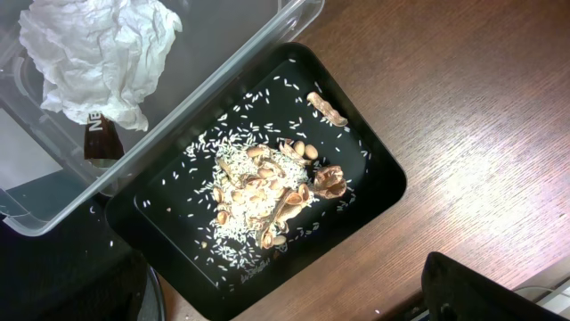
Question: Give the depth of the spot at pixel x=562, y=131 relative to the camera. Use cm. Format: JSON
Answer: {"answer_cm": 30.5}

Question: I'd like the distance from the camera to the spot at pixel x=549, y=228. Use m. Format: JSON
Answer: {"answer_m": 0.330}

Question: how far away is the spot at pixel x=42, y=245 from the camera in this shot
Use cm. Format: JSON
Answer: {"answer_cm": 35.5}

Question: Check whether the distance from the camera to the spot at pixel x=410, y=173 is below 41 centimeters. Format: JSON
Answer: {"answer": true}

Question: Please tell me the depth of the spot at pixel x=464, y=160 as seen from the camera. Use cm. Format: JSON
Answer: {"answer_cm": 31.6}

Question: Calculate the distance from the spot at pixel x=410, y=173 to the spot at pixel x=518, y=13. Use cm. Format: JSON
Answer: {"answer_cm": 18.7}

